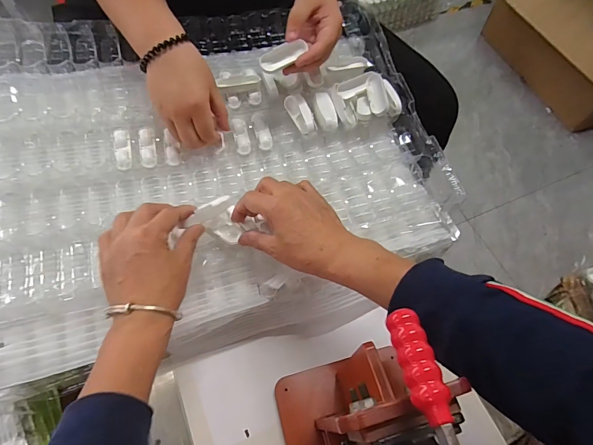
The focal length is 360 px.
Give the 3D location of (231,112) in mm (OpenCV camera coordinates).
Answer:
(-96, -163, 534)

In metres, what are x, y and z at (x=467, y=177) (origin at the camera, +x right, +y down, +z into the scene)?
(0.576, -0.151, 1.208)

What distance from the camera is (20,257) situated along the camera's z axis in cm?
40.8

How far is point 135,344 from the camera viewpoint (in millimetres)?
280

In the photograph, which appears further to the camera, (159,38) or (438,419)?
(159,38)

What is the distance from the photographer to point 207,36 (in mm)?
558

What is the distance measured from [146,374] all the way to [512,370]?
254 millimetres

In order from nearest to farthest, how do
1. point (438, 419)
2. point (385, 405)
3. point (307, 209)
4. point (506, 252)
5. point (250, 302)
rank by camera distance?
point (438, 419) → point (385, 405) → point (307, 209) → point (250, 302) → point (506, 252)

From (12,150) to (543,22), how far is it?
1.581 metres

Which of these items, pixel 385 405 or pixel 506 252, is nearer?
pixel 385 405

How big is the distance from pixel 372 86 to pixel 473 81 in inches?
46.35

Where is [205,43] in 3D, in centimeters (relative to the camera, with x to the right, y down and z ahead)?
(-14.2, -27.8, 56.1)

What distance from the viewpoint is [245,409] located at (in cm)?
41.7

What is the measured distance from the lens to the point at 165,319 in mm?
309

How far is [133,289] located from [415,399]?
0.796 ft

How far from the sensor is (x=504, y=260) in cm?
107.4

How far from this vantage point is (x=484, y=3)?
1.706 m

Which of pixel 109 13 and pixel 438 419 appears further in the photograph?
pixel 109 13

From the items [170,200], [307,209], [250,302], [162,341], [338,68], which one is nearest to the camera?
[162,341]

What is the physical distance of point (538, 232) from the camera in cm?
112.0

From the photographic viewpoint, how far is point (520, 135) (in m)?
1.351

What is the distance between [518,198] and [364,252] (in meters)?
1.077

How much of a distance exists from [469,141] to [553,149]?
319 millimetres
